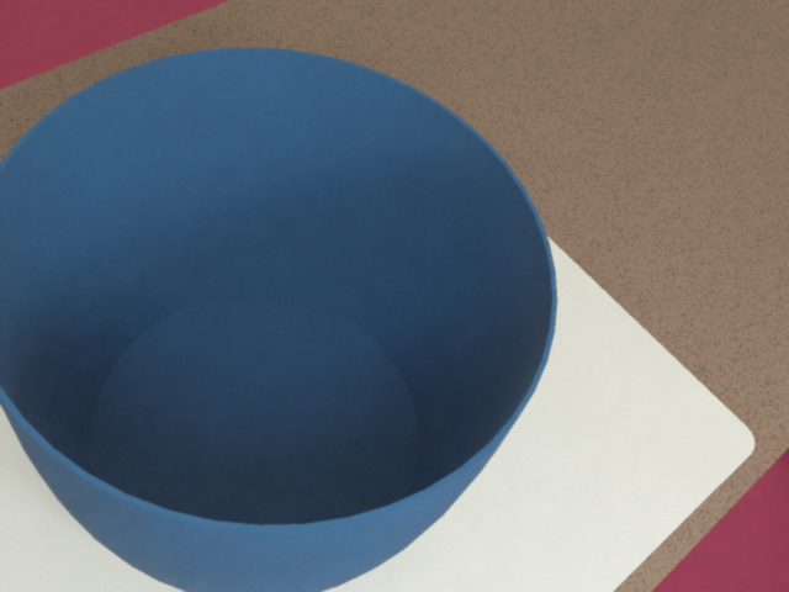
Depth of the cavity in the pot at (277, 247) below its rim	171 mm
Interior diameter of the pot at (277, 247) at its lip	227 mm
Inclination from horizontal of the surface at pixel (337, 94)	90°
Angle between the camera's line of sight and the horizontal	55°
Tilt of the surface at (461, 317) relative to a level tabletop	81°
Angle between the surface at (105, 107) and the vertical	0°
